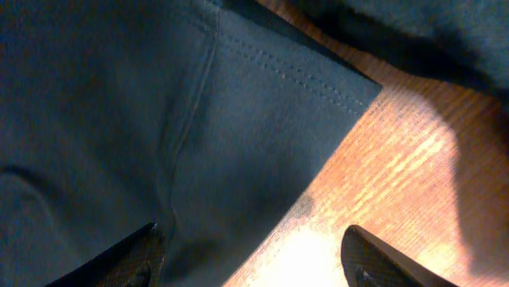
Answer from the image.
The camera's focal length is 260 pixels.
1. If I'm the end effector, what's the offset to the black garment located at (179, 115) from my fingertips? I need it in meters. Roughly is fine. Reply in plain English.
The move that takes the tool tip to the black garment located at (179, 115), in its own frame, is 0.03 m to the left, 0.04 m up and 0.03 m forward.
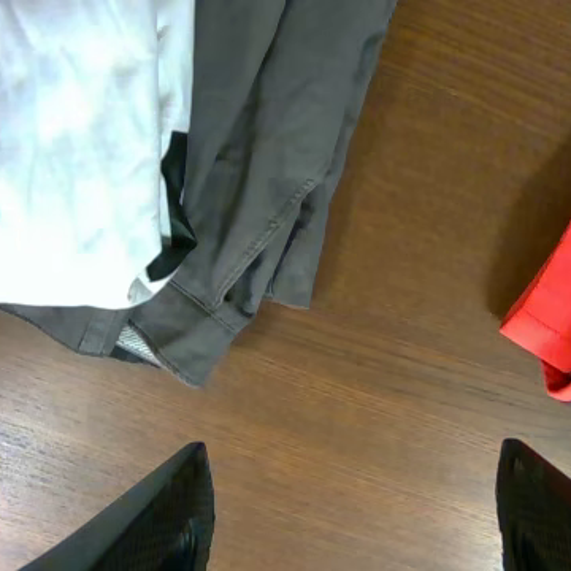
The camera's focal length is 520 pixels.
2. If I'm the end effector, what's the offset to the plain grey garment located at (284, 49) from my fingertips? I need it in meters. Roughly is fine. Reply in plain English.
The move that takes the tool tip to the plain grey garment located at (284, 49), in its own frame, is 0.03 m to the left, 0.07 m up and 0.20 m forward.
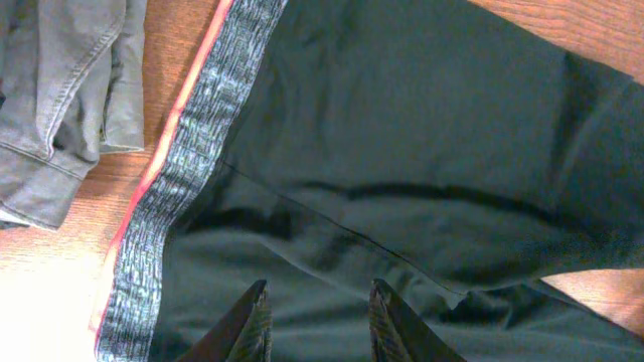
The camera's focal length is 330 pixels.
3. If I'm the end effector, what's the offset to the grey garment located at (70, 39) from my fingertips? I need it in meters. Roughly is fine. Reply in plain English.
The move that takes the tool tip to the grey garment located at (70, 39), in its own frame, is 0.15 m to the left, 0.06 m up and 0.14 m forward.
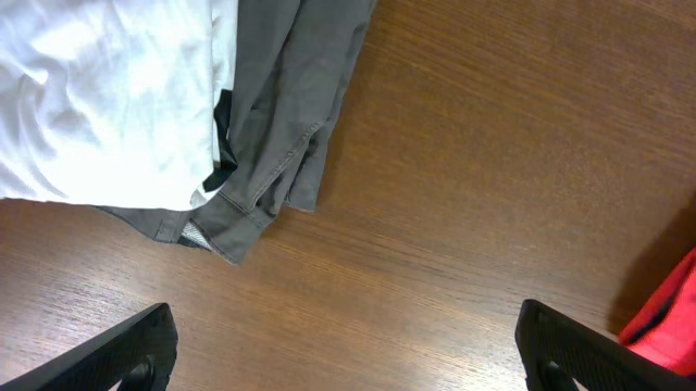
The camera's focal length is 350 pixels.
4. If I'm the end effector, what's the offset to the white garment located at (116, 65) from my fingertips? I need it in meters. Roughly is fine. Reply in plain English.
The move that takes the tool tip to the white garment located at (116, 65), in its own frame, is 0.13 m to the left, 0.05 m up and 0.14 m forward.
